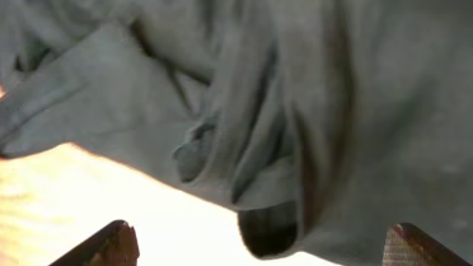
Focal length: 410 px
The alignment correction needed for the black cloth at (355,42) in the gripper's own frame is 3.9 centimeters to the right and 2.0 centimeters up.
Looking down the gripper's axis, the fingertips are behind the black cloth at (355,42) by 9.1 centimeters.
